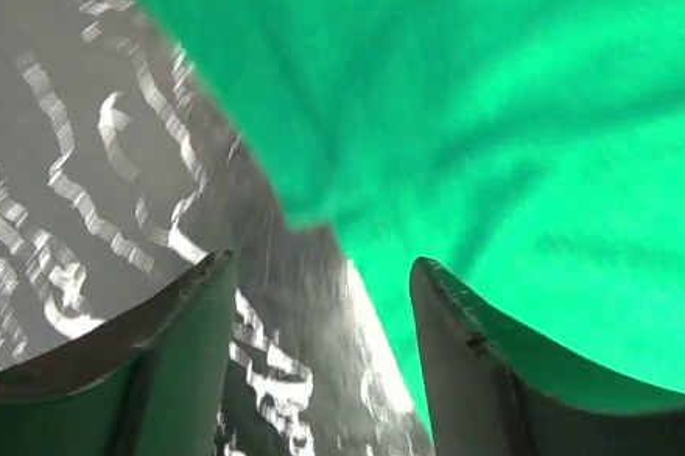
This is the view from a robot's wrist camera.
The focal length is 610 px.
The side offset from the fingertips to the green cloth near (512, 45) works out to 4.7 cm right.
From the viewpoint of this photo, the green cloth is 14.9 cm away.
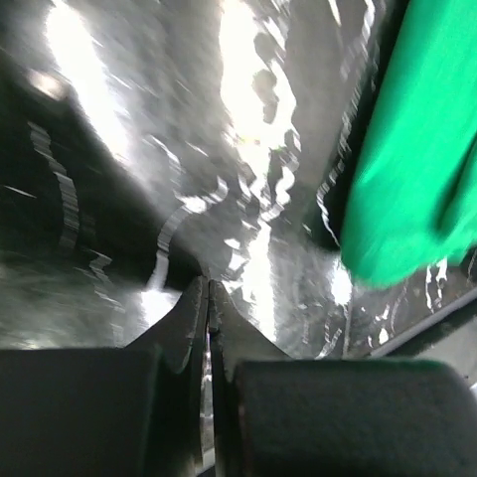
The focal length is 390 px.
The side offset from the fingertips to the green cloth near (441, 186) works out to 11.4 cm right.
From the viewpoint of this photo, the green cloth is 19.1 cm away.
